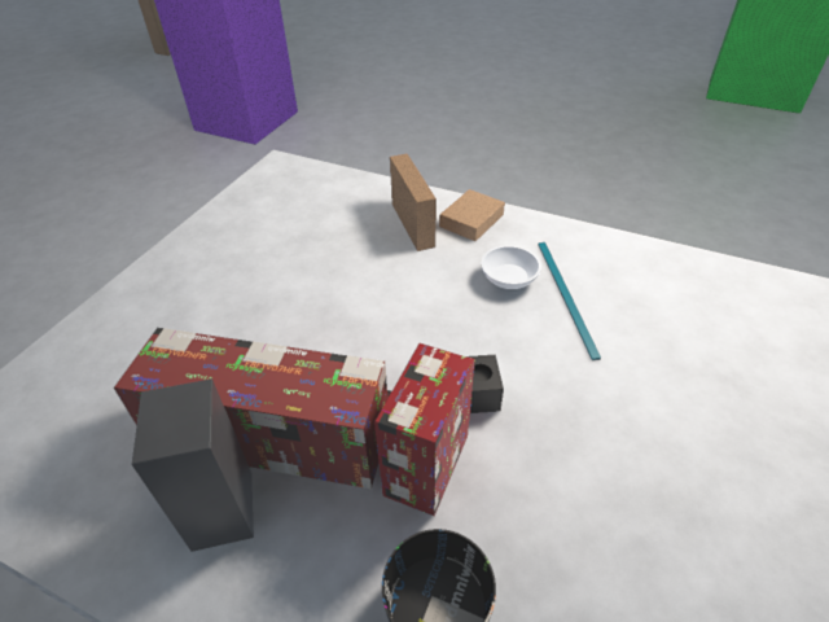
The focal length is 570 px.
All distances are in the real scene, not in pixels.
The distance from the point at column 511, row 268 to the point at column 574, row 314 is 11.9 centimeters.
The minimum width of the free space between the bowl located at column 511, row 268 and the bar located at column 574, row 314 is 2.9 centimeters.
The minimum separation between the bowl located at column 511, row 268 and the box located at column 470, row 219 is 5.7 centimeters.
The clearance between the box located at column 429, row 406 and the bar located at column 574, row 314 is 19.7 centimeters.
